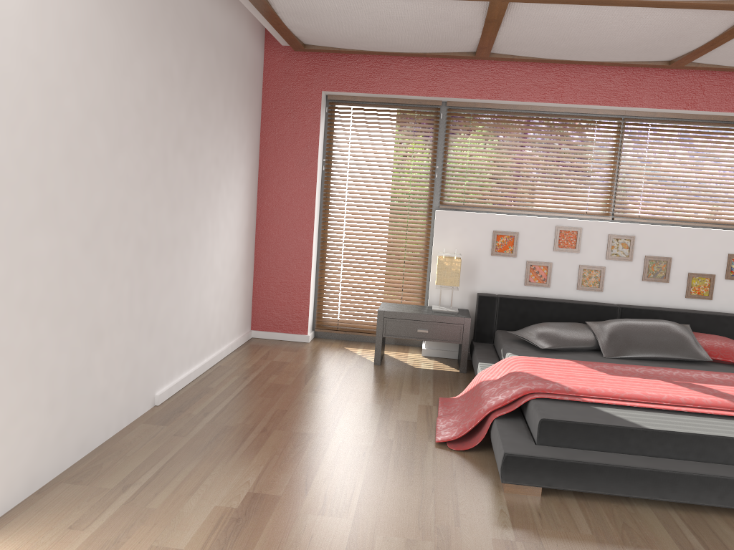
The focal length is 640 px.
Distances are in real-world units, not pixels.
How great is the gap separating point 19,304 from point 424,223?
141 inches

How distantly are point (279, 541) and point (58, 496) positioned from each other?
928mm

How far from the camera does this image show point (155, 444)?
121 inches

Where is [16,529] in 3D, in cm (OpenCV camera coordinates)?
(-124, 90, 225)

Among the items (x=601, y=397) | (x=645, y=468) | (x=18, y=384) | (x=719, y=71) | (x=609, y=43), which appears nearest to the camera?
(x=18, y=384)

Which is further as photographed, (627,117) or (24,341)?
(627,117)

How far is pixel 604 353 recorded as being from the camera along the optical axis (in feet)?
14.0

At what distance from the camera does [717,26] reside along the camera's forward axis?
3.64 m

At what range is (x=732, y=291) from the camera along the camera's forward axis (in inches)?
194

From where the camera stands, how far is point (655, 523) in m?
2.62

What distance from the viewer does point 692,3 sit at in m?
3.28

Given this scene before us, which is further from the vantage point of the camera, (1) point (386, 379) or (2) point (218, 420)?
(1) point (386, 379)

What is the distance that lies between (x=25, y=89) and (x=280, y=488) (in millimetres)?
1839

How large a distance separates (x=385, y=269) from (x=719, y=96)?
294 cm

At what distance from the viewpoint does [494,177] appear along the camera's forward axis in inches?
209

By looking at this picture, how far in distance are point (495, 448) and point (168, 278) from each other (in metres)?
2.03

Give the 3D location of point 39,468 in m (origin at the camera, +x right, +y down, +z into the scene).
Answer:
(-1.31, 0.77, 2.54)

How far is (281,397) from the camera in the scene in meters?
3.90

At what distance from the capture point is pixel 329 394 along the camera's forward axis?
13.2 ft

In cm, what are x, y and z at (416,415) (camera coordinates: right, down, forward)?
(29, 83, 375)

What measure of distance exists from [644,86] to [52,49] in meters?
4.24

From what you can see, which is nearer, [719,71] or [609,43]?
[609,43]

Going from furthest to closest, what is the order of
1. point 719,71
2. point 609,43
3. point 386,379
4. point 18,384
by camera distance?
point 719,71, point 386,379, point 609,43, point 18,384
